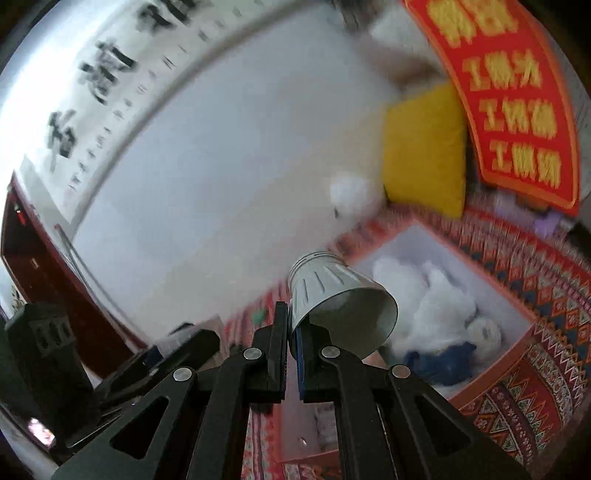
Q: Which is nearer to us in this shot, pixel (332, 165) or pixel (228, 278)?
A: pixel (332, 165)
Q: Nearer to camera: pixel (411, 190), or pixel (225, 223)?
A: pixel (411, 190)
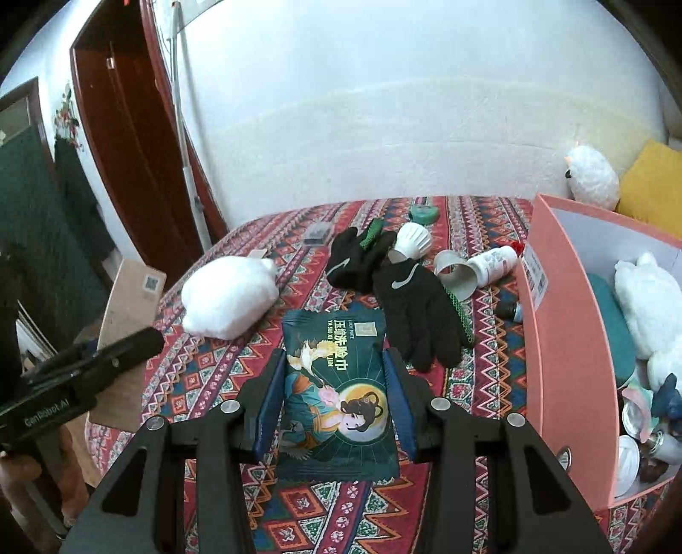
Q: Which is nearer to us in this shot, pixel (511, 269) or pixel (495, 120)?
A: pixel (511, 269)
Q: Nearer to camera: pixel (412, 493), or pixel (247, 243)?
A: pixel (412, 493)
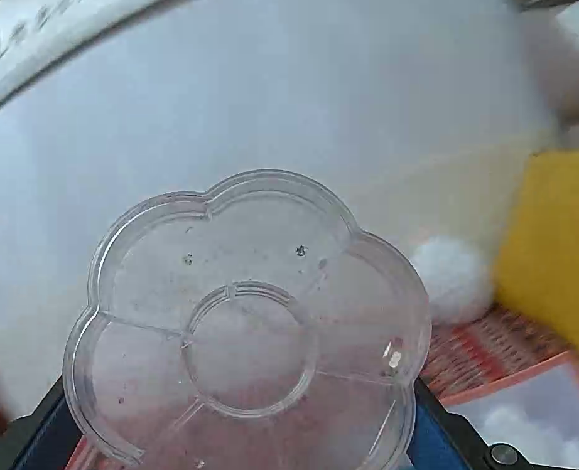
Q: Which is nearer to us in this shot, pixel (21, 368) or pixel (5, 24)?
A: pixel (5, 24)
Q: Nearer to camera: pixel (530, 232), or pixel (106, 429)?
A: pixel (106, 429)
